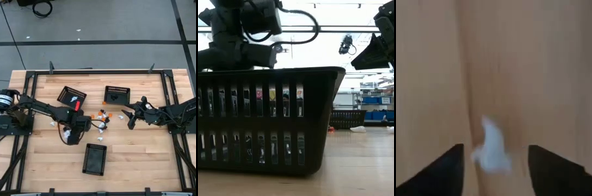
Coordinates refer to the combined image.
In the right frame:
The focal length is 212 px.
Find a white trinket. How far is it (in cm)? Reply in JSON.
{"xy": [490, 153], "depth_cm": 13.8}
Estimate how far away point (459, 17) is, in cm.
12.7
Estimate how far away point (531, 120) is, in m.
0.14
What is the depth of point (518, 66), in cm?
13.0
